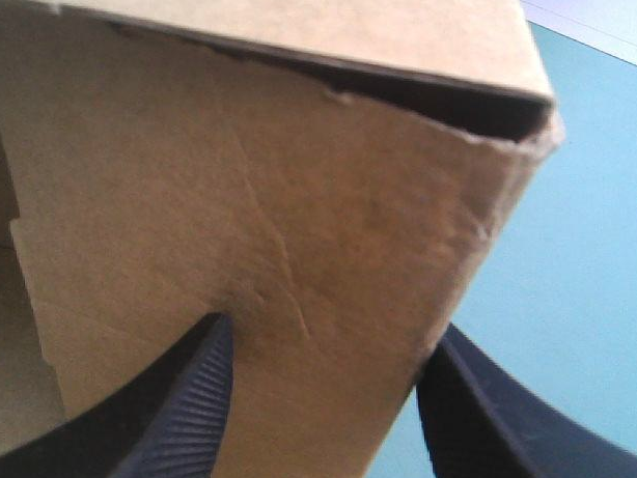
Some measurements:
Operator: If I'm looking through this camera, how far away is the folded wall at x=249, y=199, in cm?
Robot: Seen from the camera, the folded wall at x=249, y=199 lies at a depth of 9.5 centimeters.
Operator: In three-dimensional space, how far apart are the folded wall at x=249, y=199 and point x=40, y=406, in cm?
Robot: The segment joining the folded wall at x=249, y=199 and point x=40, y=406 has a length of 19.4 centimeters.
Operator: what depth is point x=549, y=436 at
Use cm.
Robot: The camera is separated from point x=549, y=436 by 7.4 centimeters.
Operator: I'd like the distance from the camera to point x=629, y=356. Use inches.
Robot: The distance between the lens and point x=629, y=356 is 10.8 inches.
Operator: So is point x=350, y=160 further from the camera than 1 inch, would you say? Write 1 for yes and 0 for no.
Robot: 1
